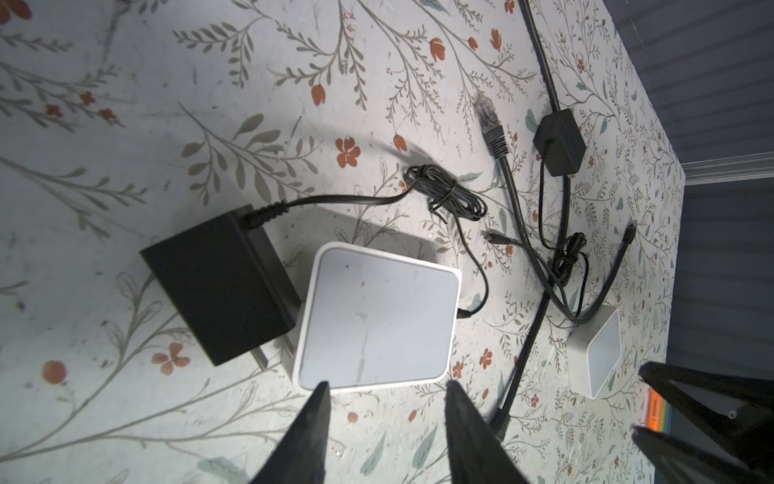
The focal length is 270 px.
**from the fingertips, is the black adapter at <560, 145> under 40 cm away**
yes

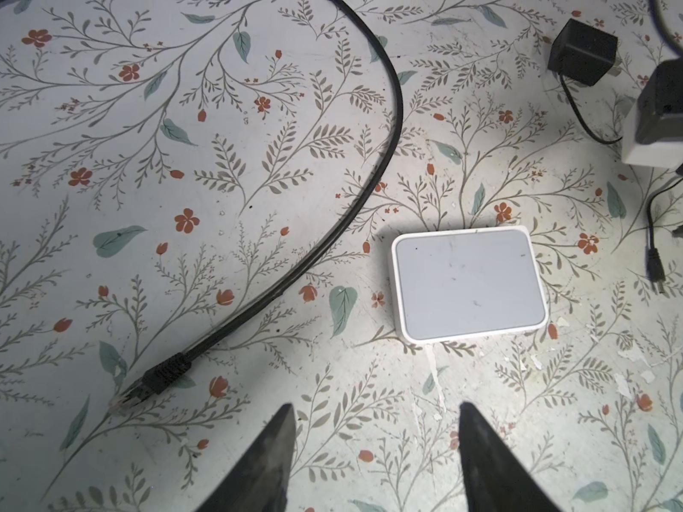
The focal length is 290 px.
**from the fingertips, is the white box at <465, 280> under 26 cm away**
yes

